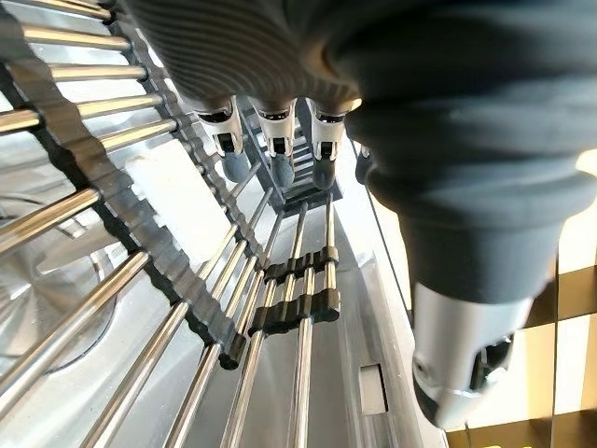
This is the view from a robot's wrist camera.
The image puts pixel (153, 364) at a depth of 16.8 centimetres.
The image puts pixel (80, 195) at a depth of 15.9 centimetres.
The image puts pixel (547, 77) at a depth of 4.3 centimetres.
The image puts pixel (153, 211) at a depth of 19.7 centimetres.
